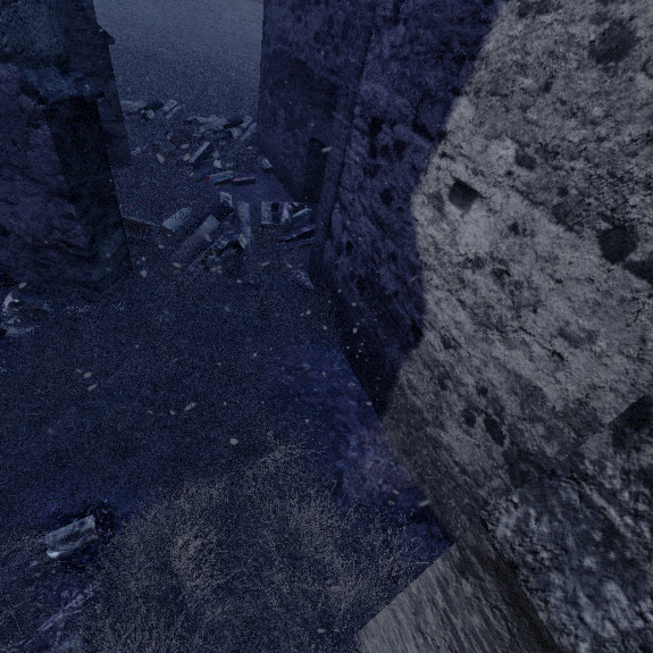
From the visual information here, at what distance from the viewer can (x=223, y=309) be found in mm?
4527

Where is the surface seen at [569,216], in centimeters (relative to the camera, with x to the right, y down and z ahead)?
(126, -57, 183)

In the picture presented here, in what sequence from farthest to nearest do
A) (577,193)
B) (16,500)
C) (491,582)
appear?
(16,500) > (577,193) > (491,582)

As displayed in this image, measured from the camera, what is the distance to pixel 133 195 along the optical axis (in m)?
5.94

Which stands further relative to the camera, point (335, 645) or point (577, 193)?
point (335, 645)

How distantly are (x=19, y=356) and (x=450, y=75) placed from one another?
13.9 ft

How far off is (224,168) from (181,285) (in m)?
4.68

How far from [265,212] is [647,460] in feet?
20.3

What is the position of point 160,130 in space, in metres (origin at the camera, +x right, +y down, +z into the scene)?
(-3.93, -4.67, 8.79)

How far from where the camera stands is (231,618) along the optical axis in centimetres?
208

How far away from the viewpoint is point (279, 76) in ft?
24.5

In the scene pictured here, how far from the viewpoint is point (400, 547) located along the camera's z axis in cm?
270

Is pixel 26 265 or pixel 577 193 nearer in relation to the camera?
pixel 577 193

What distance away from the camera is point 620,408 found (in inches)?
67.1

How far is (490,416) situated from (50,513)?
317 centimetres

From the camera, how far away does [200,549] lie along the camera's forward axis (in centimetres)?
254

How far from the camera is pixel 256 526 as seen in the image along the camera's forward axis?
262cm

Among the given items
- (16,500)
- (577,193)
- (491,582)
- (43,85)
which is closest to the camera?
(491,582)

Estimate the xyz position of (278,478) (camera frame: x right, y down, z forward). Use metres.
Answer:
(-0.38, 1.21, 2.92)

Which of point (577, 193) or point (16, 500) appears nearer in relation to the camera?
point (577, 193)

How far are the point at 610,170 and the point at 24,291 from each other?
17.3 ft

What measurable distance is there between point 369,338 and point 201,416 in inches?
71.9

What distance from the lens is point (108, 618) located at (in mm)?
2163
